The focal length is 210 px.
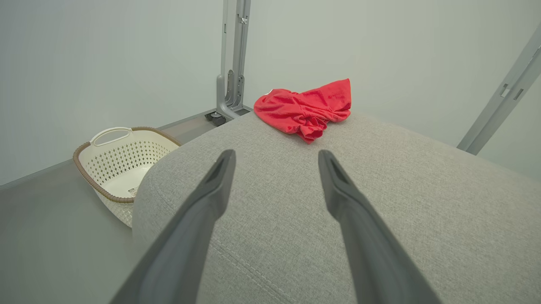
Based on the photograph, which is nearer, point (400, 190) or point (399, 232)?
point (399, 232)

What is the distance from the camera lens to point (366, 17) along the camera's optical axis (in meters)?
0.697

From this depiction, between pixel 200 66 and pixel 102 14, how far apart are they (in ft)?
1.186

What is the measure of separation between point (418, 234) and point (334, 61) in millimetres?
727

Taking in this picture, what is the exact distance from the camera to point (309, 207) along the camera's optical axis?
24.8 cm

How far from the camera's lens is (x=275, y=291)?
19.1cm

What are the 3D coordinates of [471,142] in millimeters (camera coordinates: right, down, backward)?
(692, -9, -675)

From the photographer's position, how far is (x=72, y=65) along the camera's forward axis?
523 millimetres

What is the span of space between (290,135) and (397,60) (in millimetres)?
592

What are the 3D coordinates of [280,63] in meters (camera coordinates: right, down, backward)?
(0.049, -0.370, -0.930)

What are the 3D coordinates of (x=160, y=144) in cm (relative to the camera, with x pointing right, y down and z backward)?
(-36.2, -0.3, -67.7)

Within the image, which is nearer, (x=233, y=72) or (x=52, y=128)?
(x=52, y=128)

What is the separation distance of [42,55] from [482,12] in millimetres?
1171

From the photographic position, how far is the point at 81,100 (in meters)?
0.572

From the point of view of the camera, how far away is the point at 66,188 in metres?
0.552

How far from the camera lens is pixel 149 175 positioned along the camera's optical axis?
284mm

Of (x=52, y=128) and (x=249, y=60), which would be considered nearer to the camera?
(x=52, y=128)

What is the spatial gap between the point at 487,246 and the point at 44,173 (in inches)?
39.03

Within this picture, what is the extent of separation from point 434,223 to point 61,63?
84.1 cm

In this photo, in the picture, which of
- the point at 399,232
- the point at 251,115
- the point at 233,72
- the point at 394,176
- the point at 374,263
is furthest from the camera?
the point at 233,72

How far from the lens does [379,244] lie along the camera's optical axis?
0.061 metres

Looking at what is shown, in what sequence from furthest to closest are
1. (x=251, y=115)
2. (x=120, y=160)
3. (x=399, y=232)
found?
(x=120, y=160)
(x=251, y=115)
(x=399, y=232)

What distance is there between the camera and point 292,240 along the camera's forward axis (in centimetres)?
21.7
